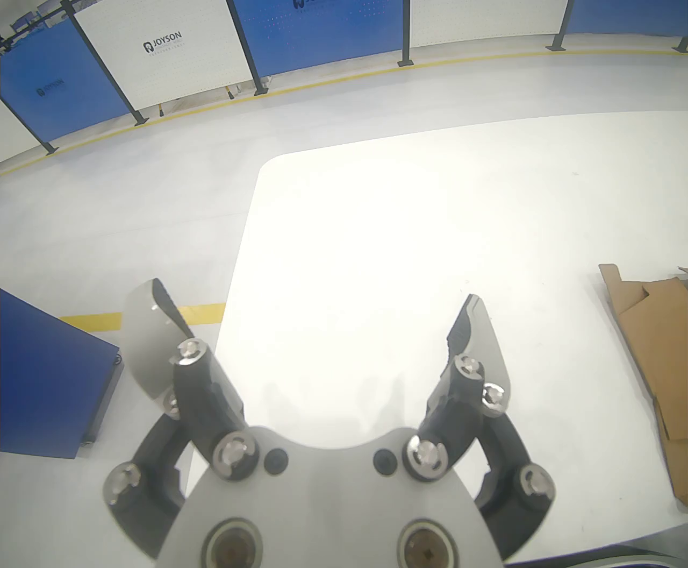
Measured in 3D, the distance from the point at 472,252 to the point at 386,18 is 3.092 m.
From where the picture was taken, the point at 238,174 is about 1.872 m away.
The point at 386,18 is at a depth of 2.226 m.
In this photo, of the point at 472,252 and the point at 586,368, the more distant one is the point at 472,252.
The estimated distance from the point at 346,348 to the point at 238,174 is 1.955 m.
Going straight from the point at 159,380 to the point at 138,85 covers 4.200 m.
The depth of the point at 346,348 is 0.279 m.
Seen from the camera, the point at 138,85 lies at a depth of 2.774 m.
